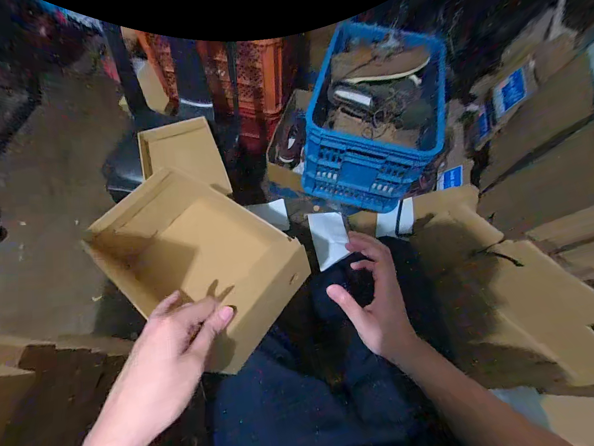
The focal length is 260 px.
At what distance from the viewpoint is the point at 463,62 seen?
3.132ft

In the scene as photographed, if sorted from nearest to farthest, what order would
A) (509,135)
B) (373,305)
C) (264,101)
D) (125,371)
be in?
(125,371) < (373,305) < (509,135) < (264,101)

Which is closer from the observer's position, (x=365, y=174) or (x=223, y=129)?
(x=365, y=174)

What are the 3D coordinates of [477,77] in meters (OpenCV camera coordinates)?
(0.613, -0.494, 0.885)

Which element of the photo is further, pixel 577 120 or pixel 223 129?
pixel 223 129

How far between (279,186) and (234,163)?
0.215 meters

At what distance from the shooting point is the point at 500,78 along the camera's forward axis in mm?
783

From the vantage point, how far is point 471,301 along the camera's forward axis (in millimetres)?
656

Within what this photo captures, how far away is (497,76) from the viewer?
79.3cm

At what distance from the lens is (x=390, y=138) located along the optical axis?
0.663 meters

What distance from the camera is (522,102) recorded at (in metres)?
0.693

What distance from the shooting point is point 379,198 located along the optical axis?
2.849 feet

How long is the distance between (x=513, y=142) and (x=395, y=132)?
0.327 metres

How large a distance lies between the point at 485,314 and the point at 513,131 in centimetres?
49.6

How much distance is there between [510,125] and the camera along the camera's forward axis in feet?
2.373

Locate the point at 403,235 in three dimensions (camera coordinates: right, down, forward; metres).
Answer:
(0.363, 0.041, 0.886)

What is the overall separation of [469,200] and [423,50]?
458 mm

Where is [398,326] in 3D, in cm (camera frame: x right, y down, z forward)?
(13.4, 13.6, 34.2)

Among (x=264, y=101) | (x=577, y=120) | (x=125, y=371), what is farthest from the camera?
(x=264, y=101)

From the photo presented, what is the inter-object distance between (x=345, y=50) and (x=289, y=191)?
0.555 metres

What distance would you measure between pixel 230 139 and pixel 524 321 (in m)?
1.062

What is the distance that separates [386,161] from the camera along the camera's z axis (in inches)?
27.90
